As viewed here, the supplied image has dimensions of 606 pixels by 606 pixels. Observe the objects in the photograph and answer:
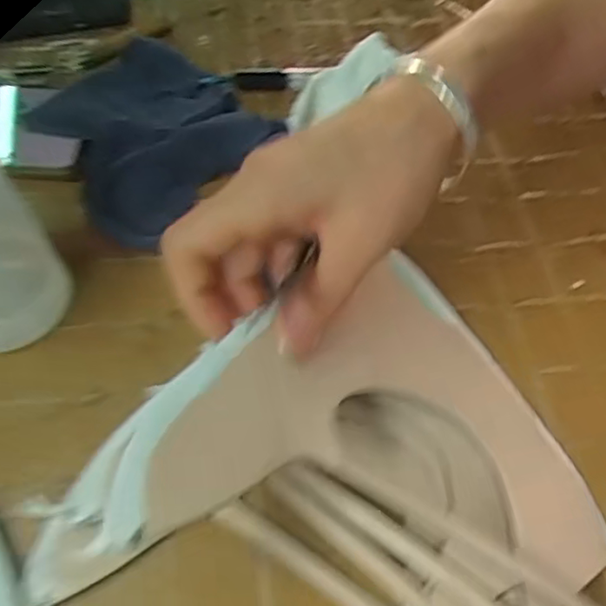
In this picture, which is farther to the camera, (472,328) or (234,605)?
(472,328)

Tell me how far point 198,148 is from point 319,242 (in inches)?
6.60

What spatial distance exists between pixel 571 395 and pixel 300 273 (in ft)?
0.53

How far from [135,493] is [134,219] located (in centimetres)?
19.5

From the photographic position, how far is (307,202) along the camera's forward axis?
23.2cm

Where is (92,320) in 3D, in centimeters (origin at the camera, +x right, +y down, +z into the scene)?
(-11.1, 0.9, 32.6)

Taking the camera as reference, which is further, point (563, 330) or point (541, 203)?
point (541, 203)

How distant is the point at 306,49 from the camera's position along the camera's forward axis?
45.8cm

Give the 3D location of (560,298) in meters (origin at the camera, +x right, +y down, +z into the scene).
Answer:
(0.142, -0.003, 0.341)

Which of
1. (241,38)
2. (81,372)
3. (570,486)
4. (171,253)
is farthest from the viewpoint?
(241,38)

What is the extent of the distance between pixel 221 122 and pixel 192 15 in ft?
0.49

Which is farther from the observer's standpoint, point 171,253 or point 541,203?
point 541,203

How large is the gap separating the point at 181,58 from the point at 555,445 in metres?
0.33

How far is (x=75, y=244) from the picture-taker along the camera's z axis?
349 mm

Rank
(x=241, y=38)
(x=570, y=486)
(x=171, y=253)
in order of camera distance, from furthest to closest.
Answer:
(x=241, y=38) → (x=570, y=486) → (x=171, y=253)

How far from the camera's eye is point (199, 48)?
45.2cm

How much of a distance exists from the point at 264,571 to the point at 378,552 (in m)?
0.05

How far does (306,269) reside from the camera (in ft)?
0.79

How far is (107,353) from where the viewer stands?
0.32 metres

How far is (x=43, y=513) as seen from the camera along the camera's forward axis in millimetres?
264

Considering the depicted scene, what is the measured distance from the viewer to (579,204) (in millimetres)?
383

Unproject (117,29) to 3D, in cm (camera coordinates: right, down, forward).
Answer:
(-13.6, -20.1, 45.5)

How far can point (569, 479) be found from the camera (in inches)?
10.87
